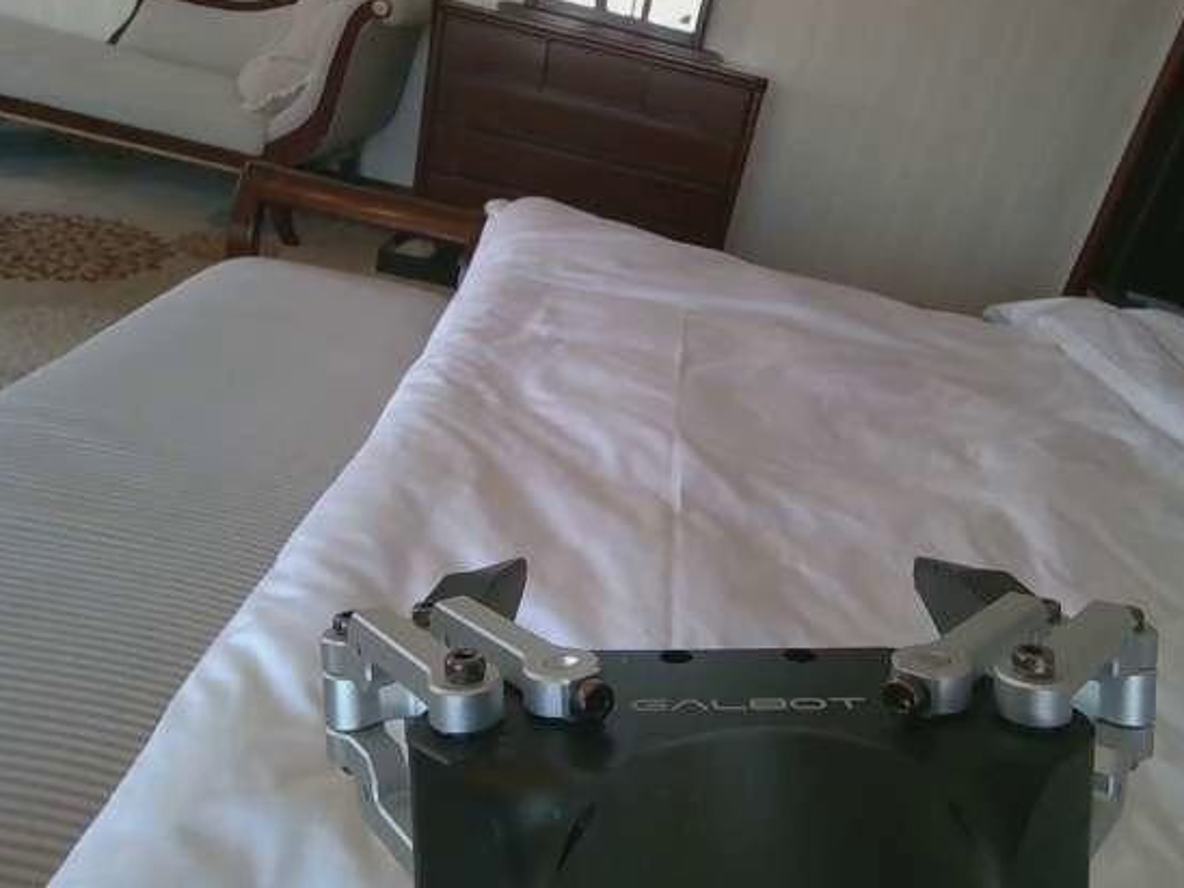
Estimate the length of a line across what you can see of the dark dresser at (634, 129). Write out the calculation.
True size ≈ 114.0 cm
Opposite edges: (426, 96), (749, 148)
Size in the image = √((749 - 426)² + (148 - 96)²) = 327 px
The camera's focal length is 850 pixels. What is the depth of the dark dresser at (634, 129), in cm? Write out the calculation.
Distance from the camera = focal length × true size / size in the image = 850 × 114.0 / 327 = 296.3 cm
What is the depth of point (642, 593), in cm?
65.7
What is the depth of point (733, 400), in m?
1.032
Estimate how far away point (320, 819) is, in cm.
43.9
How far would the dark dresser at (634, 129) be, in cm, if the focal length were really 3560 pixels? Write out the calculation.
Distance from the camera = focal length × true size / size in the image = 3560 × 114.0 / 327 = 1241.1 cm
